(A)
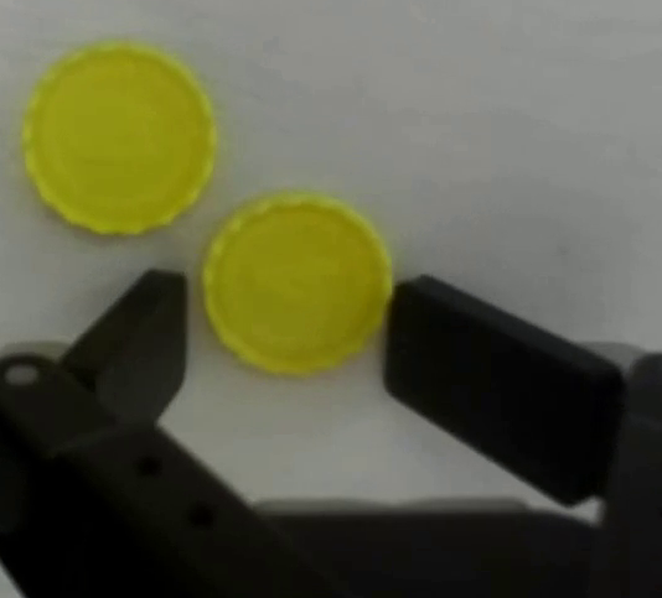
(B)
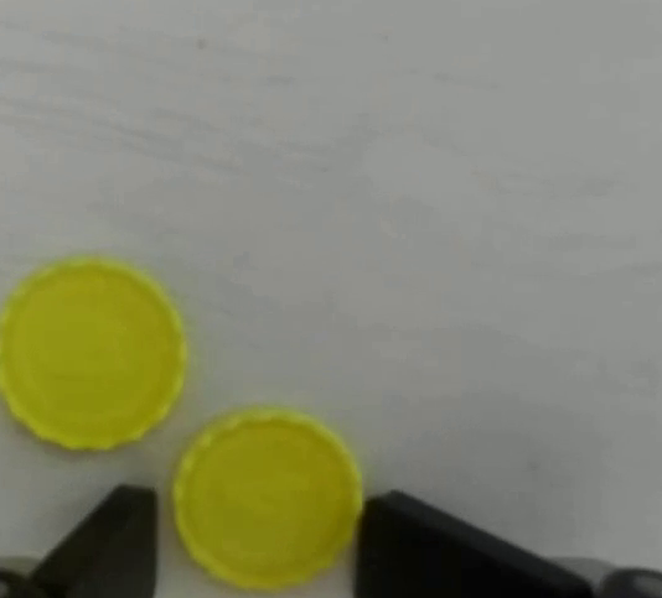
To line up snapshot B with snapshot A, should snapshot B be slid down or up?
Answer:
up
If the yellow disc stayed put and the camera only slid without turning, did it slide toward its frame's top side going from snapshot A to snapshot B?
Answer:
yes
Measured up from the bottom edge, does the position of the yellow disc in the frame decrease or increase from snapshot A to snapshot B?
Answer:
decrease
